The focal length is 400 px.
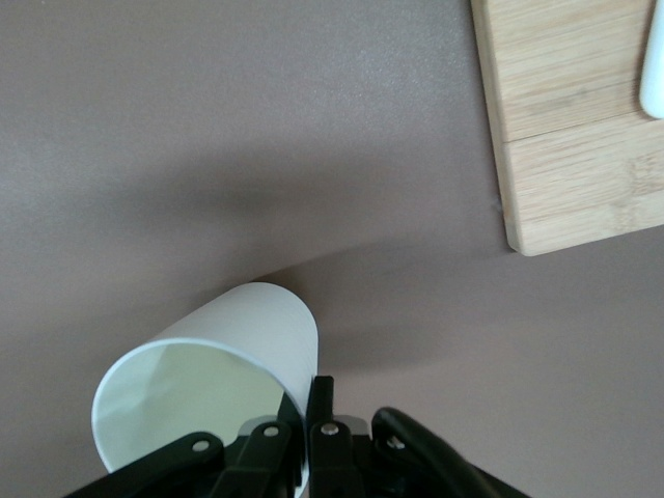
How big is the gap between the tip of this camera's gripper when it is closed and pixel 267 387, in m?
0.041

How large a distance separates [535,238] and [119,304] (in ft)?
0.692

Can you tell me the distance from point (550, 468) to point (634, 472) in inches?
2.05

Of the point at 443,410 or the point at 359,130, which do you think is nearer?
the point at 359,130

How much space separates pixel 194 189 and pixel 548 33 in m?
0.168

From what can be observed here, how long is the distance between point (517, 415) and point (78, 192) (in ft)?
0.870

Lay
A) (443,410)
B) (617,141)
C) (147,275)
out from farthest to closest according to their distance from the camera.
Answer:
(443,410), (147,275), (617,141)

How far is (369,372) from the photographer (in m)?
0.223

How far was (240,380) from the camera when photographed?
200mm

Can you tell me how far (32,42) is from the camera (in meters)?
0.174

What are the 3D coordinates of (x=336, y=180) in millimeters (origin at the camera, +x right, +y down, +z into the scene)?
(1, -34, 193)

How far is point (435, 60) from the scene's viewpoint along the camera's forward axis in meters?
0.178

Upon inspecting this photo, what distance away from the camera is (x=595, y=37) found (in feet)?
0.533

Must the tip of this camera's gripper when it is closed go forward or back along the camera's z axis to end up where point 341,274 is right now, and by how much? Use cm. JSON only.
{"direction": "forward", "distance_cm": 4.2}

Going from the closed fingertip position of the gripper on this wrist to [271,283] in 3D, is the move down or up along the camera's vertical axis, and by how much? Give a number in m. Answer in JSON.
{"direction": "up", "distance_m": 0.043}

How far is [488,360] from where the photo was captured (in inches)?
8.72

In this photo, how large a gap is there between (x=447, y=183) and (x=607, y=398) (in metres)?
0.161

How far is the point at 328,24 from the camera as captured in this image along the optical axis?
173 millimetres

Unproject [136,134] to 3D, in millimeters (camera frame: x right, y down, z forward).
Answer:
(-92, -54, 186)

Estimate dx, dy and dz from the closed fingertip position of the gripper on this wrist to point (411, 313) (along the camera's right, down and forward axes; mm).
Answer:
(52, -26, 49)

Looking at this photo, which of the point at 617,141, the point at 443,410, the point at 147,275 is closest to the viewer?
the point at 617,141

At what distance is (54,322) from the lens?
212 mm

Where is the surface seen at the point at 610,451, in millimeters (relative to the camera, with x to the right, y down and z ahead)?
(167, 122, 240)

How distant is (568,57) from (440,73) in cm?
5.1

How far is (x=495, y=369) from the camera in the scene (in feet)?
0.732

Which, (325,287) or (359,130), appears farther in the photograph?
(325,287)

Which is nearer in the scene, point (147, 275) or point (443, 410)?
point (147, 275)
